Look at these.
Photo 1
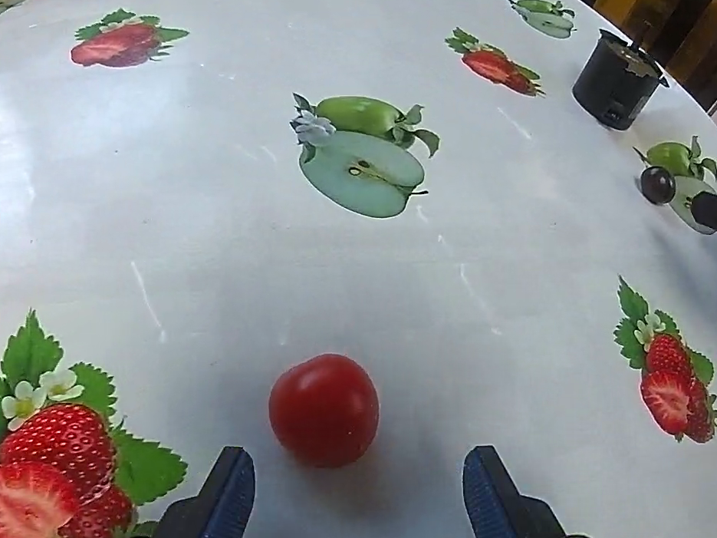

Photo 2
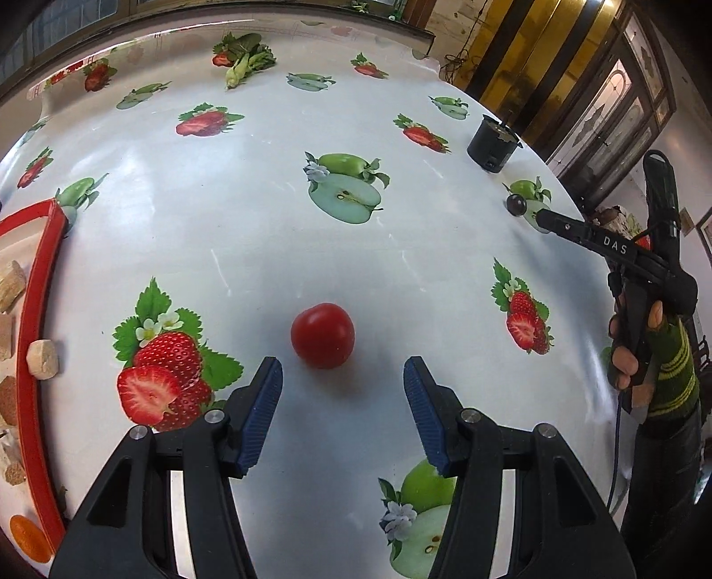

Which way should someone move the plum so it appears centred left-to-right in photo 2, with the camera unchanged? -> Left
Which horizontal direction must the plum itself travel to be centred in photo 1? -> Left
